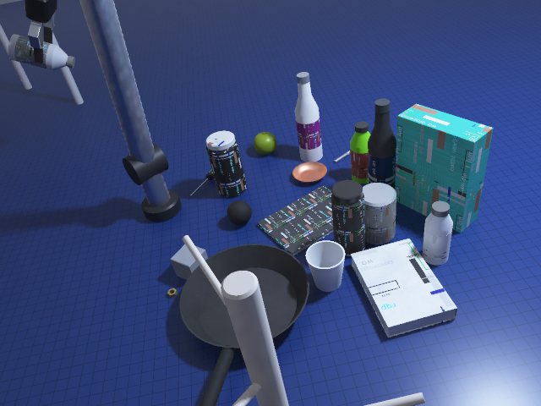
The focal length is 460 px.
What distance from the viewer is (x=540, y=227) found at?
90.7 centimetres

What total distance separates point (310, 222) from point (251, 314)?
0.714 meters

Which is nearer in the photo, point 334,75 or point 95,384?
point 95,384

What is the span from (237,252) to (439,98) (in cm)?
82.7

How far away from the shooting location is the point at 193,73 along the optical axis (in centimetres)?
179.5

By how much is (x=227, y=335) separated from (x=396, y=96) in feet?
3.085

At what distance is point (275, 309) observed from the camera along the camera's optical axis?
2.756ft

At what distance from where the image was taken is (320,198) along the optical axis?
106.1cm

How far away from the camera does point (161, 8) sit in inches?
102.78

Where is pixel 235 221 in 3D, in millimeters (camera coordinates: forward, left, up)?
(1016, 78, -41)

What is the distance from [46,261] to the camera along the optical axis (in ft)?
3.434

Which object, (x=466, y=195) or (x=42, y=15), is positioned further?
(x=42, y=15)

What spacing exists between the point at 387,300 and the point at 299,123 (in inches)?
20.53

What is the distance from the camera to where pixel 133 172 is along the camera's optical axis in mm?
1016

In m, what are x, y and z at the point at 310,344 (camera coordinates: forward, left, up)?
(0.778, -0.069, -0.242)

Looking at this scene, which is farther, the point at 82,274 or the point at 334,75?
the point at 334,75

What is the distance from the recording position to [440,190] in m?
0.908
